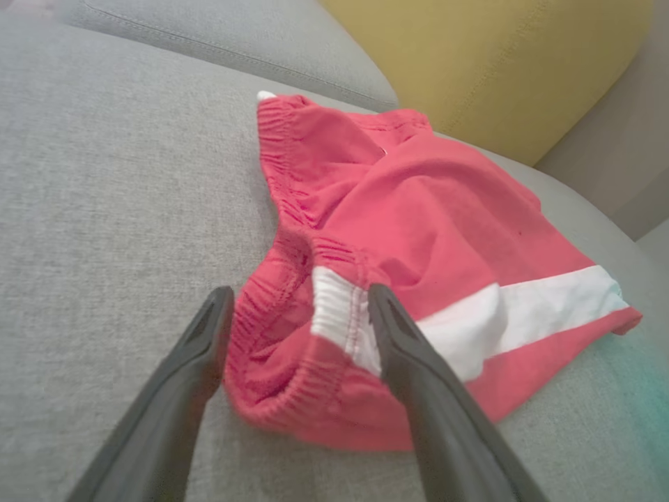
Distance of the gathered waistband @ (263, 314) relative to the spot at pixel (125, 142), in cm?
12.3cm
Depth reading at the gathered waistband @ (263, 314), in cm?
12.1cm
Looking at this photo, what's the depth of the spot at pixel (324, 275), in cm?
10.6cm
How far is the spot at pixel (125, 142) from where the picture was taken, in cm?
16.7cm
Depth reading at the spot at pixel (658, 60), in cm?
65.1cm
